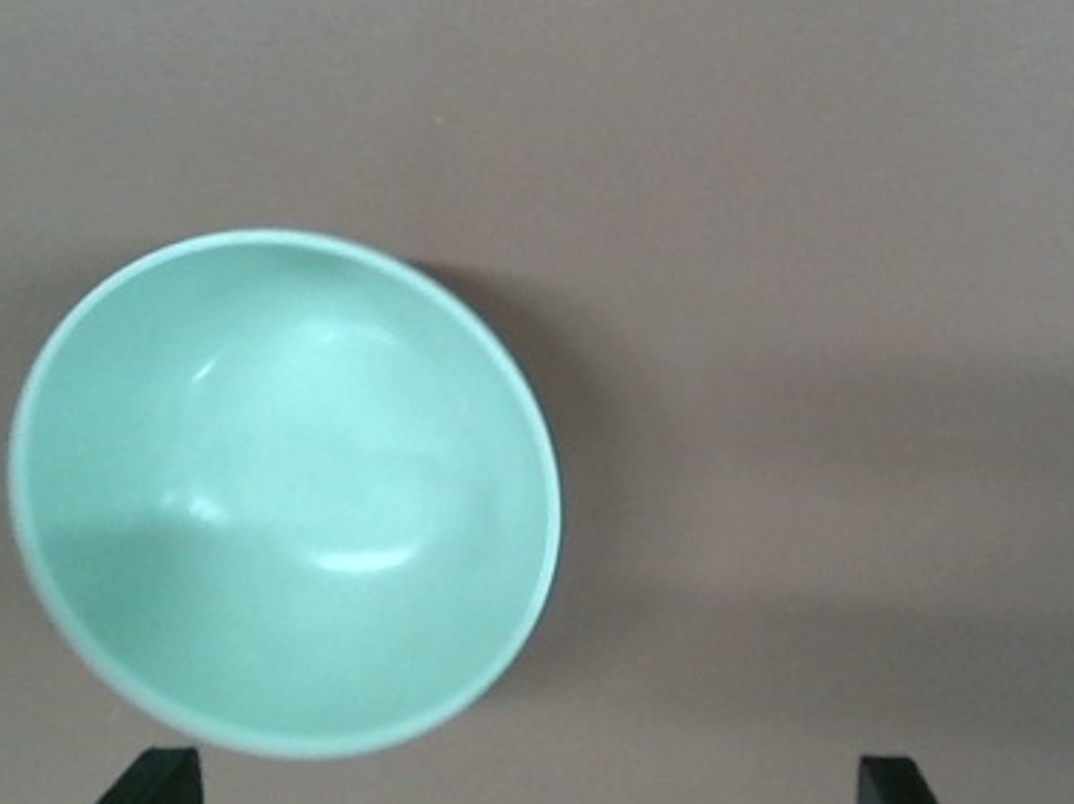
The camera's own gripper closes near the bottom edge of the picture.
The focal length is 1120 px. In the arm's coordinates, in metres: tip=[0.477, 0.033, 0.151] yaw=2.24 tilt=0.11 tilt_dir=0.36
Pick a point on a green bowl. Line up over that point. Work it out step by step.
Green bowl: pixel (282, 483)
Where the gripper would land: (587, 464)
Error right in the image ≈ -0.087 m
Error up in the image ≈ -0.005 m
Image right, in the arm's axes = (cos(yaw), sin(yaw)) = (cos(2.24), sin(2.24)) = (-0.620, 0.784)
Image up, in the arm's axes = (-sin(yaw), cos(yaw)) = (-0.784, -0.620)
Move = error right × image right + error up × image up = -0.087 × (-0.620, 0.784) + (-0.005) × (-0.784, -0.620) = (0.058, -0.065) m
Target = tip + move = (0.477, 0.033) + (0.058, -0.065) = (0.535, -0.032) m
Distance to move = √(0.058² + (-0.065)²) = 0.087 m
Lined up before moving (within 0.02 m)? 0.087 ≥ 0.02, so no
